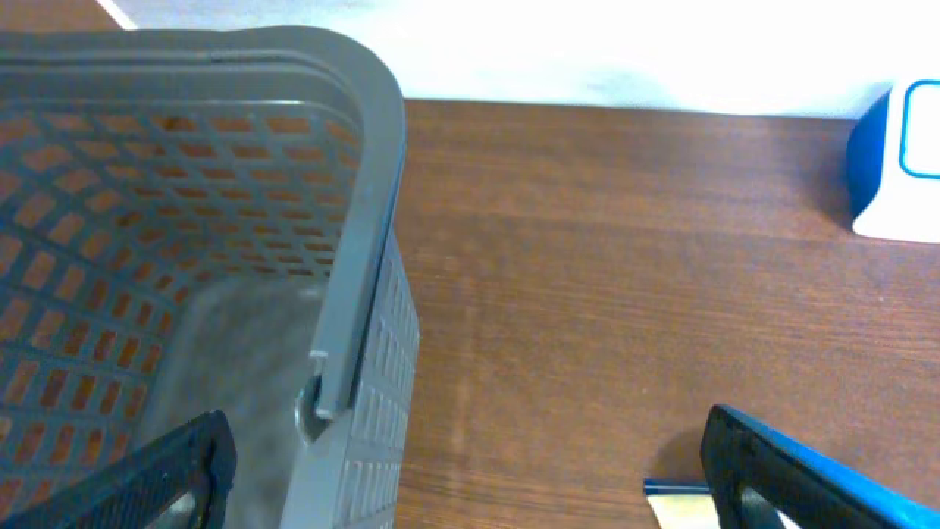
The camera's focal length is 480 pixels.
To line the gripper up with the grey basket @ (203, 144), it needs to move 18.2 centimeters left.
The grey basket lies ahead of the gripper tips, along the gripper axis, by 25.4 centimeters.
